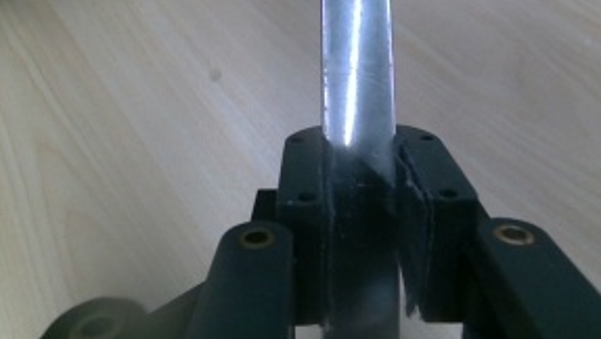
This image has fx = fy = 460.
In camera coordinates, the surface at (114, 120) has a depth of 20.3 cm.
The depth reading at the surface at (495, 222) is 7.3 cm.
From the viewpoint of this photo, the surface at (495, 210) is 15.7 cm away.
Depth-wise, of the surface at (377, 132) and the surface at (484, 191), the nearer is the surface at (377, 132).
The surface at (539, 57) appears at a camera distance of 18.2 cm.
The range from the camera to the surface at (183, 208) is 17.7 cm.
